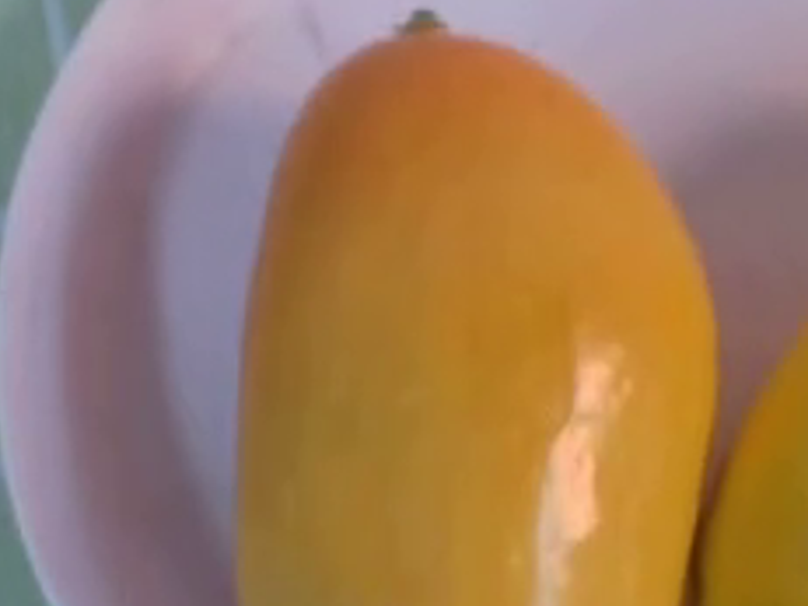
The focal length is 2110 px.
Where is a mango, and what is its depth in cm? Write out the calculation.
Pixel: (484, 355)
Edge pixels: (243, 435), (697, 491)
Apparent size = √((697 − 243)² + (491 − 435)²) = 457 px
Real size ≈ 6.2 cm
Distance from the camera = focal length × real size / apparent size = 2110 × 6.2 / 457 = 28.6 cm
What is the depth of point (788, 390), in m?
0.28
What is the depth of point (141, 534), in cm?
32.1
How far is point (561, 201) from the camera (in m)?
0.28
